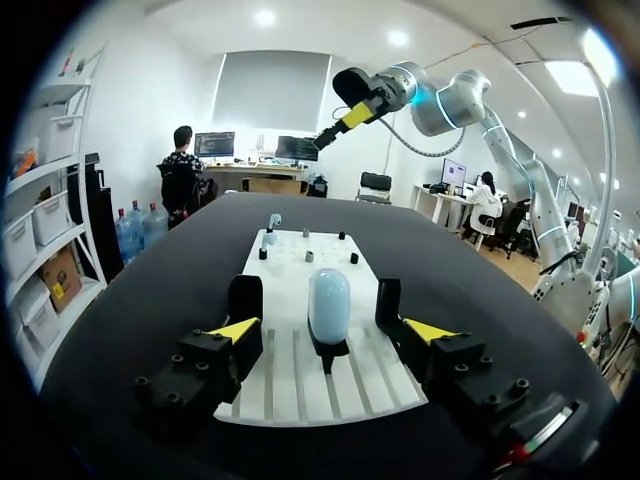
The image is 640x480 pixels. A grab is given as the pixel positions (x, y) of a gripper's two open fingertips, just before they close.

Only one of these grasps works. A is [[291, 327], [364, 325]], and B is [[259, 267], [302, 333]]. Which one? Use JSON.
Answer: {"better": "A", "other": "slips"}

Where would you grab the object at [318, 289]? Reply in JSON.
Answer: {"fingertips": [[292, 321], [360, 321]]}

